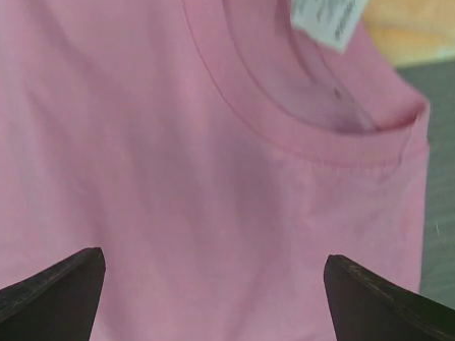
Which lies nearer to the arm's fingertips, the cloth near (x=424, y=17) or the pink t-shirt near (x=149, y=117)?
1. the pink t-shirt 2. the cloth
1
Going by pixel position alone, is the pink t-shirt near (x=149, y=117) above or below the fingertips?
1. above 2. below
1
